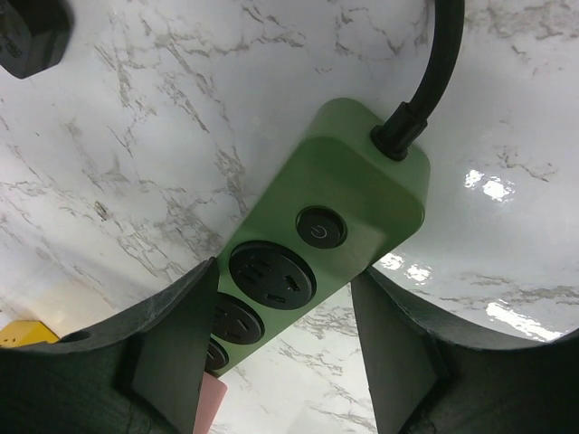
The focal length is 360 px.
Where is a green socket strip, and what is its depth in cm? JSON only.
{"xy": [336, 172], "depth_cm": 10.5}
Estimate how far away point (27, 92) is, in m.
0.166
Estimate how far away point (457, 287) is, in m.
0.152
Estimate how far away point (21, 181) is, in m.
0.211
